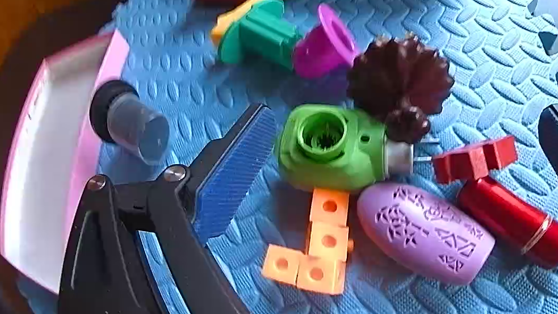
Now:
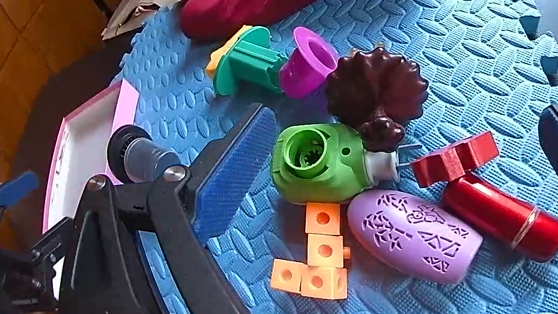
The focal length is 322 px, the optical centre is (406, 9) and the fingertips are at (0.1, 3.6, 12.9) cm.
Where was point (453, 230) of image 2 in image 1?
[469, 230]
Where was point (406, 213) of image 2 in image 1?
[423, 209]
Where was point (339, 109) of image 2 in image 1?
[365, 93]
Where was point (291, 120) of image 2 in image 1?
[299, 101]
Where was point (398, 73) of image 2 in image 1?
[429, 66]
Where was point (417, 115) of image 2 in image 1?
[437, 111]
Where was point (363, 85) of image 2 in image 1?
[393, 73]
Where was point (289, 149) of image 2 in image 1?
[302, 129]
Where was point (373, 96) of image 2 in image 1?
[400, 85]
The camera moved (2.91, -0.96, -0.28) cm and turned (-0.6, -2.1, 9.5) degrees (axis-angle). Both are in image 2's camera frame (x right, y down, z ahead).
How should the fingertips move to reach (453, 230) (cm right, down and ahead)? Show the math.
Match in image 1: (469, 230)
Lens distortion: too large to triangulate
Depth by eye ≈ 13.0 cm
Right of the camera ≈ 2.3 cm
Down from the camera ≈ 10.8 cm
From the fingertips = (right, down, depth) - fingertips = (2.3, 10.8, 13.0) - (0.1, 3.6, 12.9) = (2.2, 7.2, 0.1) cm
Between the fingers? no
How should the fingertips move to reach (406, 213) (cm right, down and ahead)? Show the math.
Match in image 1: (423, 209)
Lens distortion: too large to triangulate
Depth by eye ≈ 13.8 cm
Right of the camera ≈ 0.0 cm
Down from the camera ≈ 10.2 cm
From the fingertips = (right, down, depth) - fingertips = (0.0, 10.2, 13.8) - (0.1, 3.6, 12.9) = (-0.1, 6.6, 0.9) cm
Between the fingers? no
